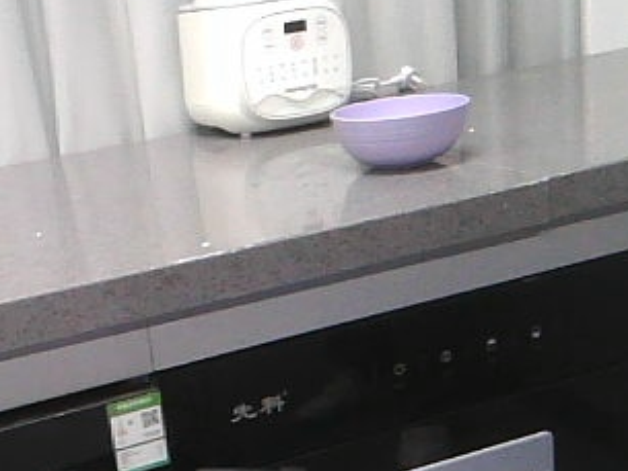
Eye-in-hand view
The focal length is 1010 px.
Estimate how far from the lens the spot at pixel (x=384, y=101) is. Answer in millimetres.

1101 mm

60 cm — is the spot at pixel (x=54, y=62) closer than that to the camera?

No

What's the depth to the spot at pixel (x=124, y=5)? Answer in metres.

1.389 m

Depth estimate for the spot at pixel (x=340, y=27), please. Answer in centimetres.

132.0 cm

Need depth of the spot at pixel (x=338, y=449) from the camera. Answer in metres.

0.908 m

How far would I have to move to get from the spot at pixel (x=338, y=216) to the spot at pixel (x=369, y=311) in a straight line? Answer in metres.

0.087 m

